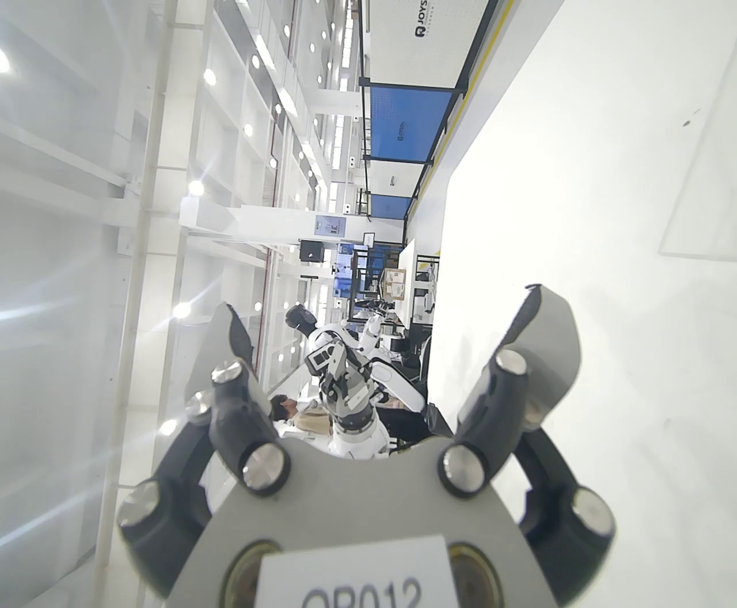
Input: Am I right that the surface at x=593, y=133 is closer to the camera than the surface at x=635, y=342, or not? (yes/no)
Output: No.
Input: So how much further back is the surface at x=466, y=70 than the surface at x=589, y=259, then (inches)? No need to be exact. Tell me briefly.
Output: Close to 83 in.
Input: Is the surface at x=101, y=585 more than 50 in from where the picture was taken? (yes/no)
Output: Yes.
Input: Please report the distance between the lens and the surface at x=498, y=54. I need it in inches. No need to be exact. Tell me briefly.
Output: Looks like 72 in.
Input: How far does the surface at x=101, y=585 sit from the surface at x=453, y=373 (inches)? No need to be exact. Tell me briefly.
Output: ~205 in
